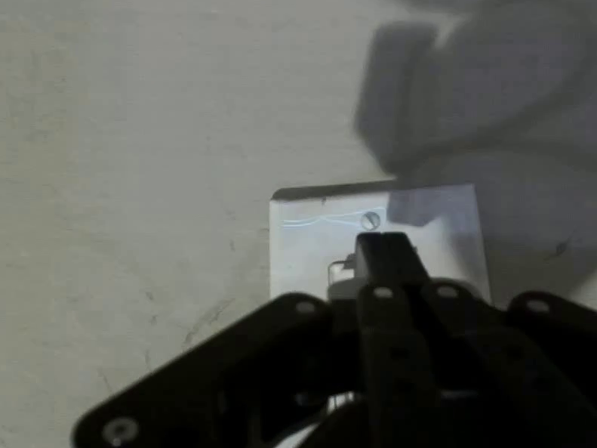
| pixel 420,157 camera range | 22.3 centimeters. |
| pixel 395,363 z-depth | 9.8 centimeters. |
| est. distance pixel 452,91 to pixel 413,364 | 15.8 centimeters. |
| nearer of pixel 275,90 and pixel 116,415 | Pixel 116,415. |
| pixel 413,364 depth (from camera) | 9.8 centimeters. |
| depth reading for pixel 4,176 | 25.5 centimeters. |
| camera depth of pixel 452,91 | 22.8 centimeters. |
